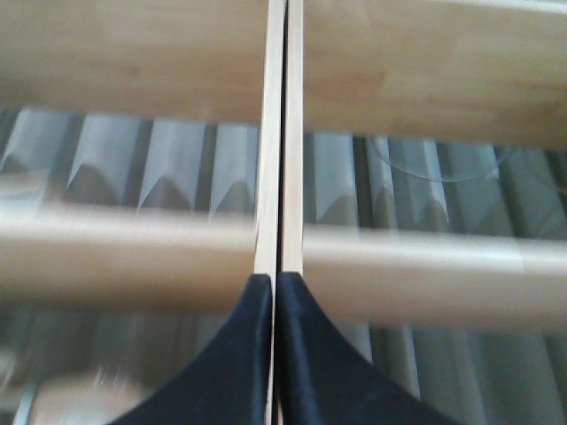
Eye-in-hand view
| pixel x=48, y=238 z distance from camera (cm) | 36 |
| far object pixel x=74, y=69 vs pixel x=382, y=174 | pixel x=382, y=174 |
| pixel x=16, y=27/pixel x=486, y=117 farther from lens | pixel x=486, y=117 |
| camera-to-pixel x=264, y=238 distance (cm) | 32 |
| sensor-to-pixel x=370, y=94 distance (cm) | 66 |
